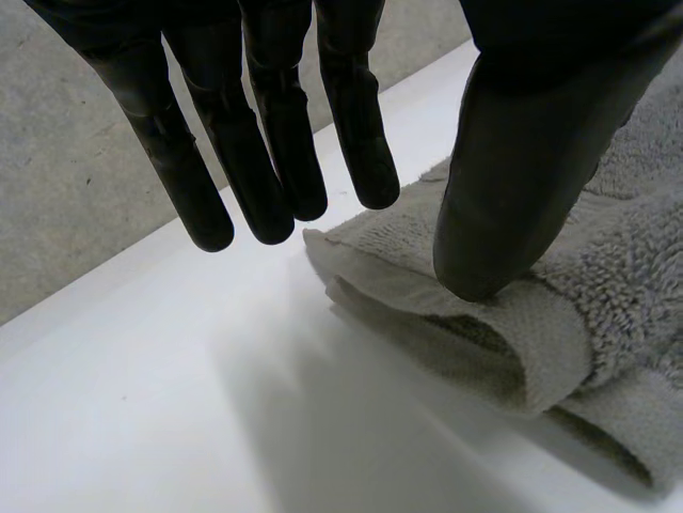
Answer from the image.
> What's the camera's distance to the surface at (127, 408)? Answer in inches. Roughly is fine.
approx. 11 in
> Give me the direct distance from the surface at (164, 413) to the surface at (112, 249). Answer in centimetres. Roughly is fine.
approx. 40 cm
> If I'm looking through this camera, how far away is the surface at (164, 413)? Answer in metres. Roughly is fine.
approx. 0.26 m
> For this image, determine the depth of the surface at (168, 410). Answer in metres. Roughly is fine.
approx. 0.26 m
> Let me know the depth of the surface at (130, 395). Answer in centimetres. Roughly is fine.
approx. 29 cm
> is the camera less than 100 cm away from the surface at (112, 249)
yes
